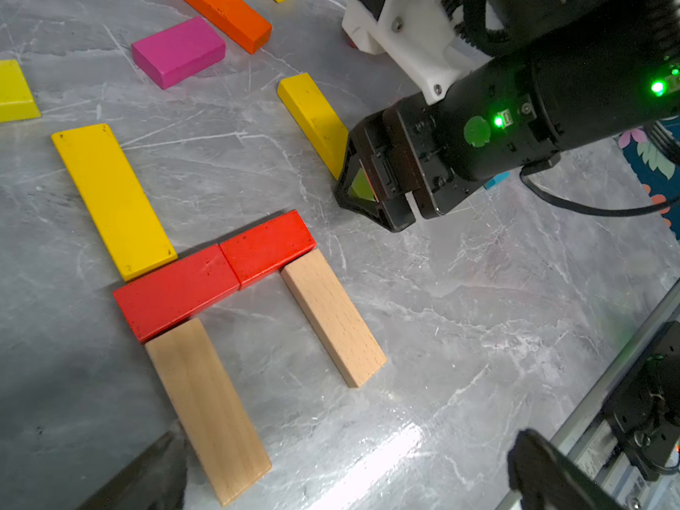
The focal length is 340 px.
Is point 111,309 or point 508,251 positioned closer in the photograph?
point 111,309

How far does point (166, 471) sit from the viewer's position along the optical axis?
7.6cm

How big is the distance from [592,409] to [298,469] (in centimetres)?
28.9

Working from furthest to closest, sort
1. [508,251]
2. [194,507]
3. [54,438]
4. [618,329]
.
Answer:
[618,329] > [508,251] > [54,438] > [194,507]

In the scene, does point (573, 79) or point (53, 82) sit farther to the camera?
point (53, 82)

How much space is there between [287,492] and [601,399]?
312 millimetres

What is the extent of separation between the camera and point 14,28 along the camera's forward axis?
22.9 centimetres

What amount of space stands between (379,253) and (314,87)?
0.144m

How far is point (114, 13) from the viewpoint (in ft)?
0.849

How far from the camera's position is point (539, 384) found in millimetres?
295

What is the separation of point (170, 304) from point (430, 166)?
0.551 ft

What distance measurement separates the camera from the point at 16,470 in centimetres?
16.2

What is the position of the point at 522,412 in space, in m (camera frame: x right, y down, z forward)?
(0.157, 0.126, 0.279)

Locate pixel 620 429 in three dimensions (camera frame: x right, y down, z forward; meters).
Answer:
(0.264, 0.153, 0.300)

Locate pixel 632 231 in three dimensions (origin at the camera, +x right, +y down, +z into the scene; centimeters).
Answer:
(40.9, -3.0, 44.6)

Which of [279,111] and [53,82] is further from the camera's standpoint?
[279,111]

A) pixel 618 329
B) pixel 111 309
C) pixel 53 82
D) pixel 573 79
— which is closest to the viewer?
pixel 573 79

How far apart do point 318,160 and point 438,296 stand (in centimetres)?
14.8

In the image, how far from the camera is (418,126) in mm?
197

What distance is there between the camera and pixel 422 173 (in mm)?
199

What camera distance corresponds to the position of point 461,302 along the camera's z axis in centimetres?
29.2

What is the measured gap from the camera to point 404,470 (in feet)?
0.741

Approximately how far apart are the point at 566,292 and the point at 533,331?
0.247 ft
